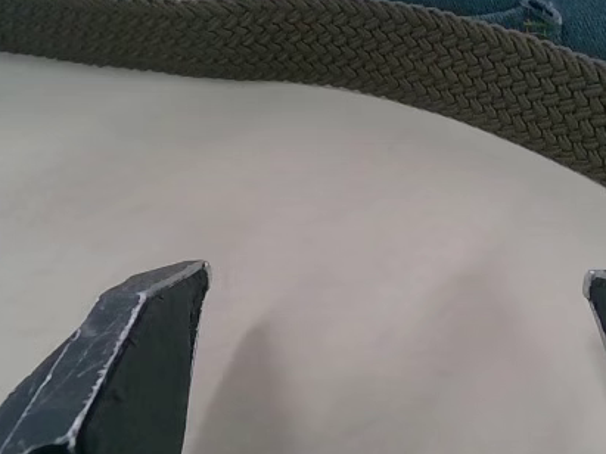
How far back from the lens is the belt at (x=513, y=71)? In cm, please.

15.6cm

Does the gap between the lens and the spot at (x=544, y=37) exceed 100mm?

Yes

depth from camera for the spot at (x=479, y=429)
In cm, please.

10.5cm

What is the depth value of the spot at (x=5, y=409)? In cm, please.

6.5cm

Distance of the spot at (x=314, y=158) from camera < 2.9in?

No

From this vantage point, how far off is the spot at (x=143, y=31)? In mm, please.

183mm

